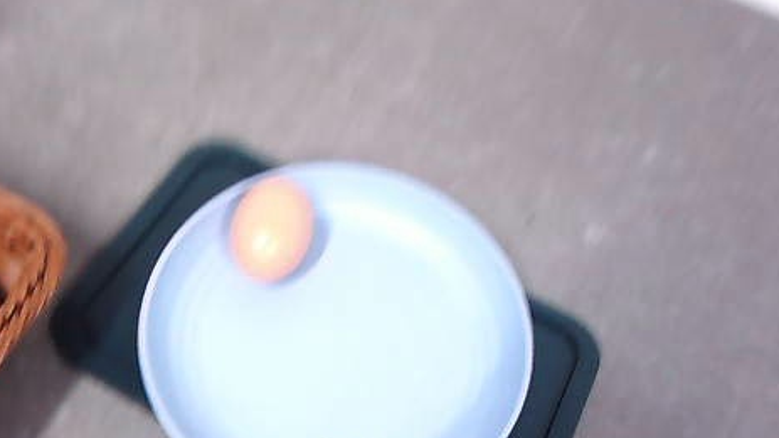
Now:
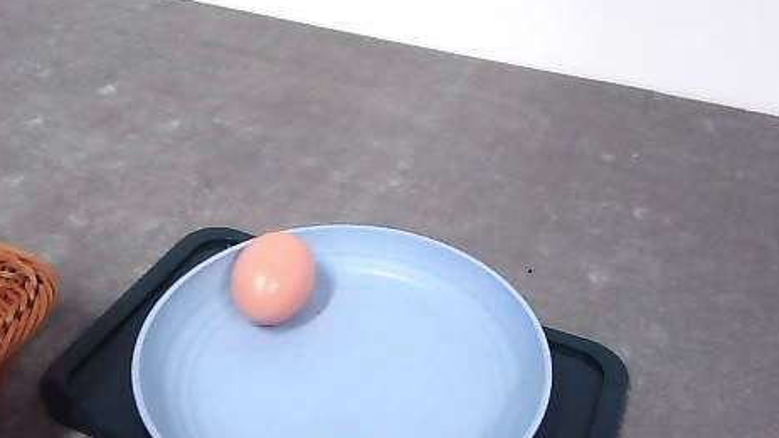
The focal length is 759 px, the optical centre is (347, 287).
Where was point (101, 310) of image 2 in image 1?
[106, 239]
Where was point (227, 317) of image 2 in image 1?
[227, 266]
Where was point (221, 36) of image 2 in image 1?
out of view
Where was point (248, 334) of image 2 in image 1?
[246, 288]
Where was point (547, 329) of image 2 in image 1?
[533, 302]
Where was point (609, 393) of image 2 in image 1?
[580, 378]
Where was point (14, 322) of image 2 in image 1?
[27, 299]
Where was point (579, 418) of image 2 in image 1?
[549, 400]
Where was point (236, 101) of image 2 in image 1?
out of view
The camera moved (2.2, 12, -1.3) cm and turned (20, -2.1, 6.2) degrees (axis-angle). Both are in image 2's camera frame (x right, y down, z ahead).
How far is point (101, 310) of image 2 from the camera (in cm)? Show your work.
Match in image 1: (106, 239)
Lens distortion: small
With the camera's turn undone = (106, 239) rotated by (-20, 2.1, -6.2) degrees = (137, 535)
Disparity in y = 535 - 310 = 225 px
Pixels from centre = 535 - 287 = 248 px
Depth = (focal length * move down - pixels from centre * move ahead) / disparity = (759 * 12 - 248 * (-1.3)) / 225 = (9108 - (-322.4)) / 225 = 9430.4 / 225 = 41.9 cm
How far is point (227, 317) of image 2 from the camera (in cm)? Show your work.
Match in image 1: (227, 266)
Lens distortion: small
With the camera's turn undone = (227, 266) rotated by (-20, 2.1, -6.2) degrees = (263, 551)
Disparity in y = 551 - 317 = 234 px
Pixels from centre = 551 - 287 = 264 px
Depth = (focal length * move down - pixels from centre * move ahead) / disparity = (759 * 12 - 264 * (-1.3)) / 234 = (9108 - (-343.2)) / 234 = 9451.2 / 234 = 40.4 cm
